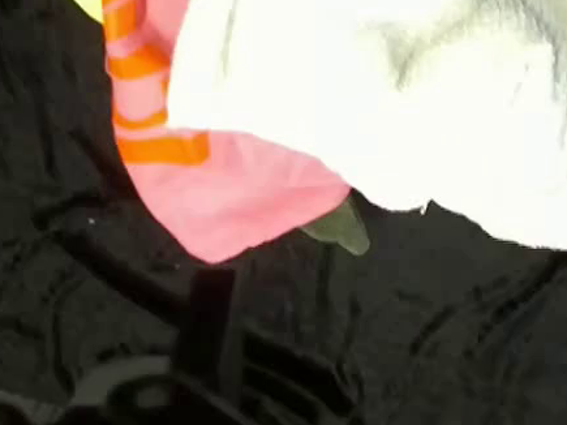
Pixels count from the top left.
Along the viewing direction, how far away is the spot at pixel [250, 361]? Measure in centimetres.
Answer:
75.3 cm
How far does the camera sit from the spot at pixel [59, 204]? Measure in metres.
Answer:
0.743 m
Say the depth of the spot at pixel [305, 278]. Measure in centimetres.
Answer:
69.8 cm
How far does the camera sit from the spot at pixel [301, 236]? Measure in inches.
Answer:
26.7 in
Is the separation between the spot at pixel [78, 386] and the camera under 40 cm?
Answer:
nope
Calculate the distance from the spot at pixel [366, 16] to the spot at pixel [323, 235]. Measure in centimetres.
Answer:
26.2 cm
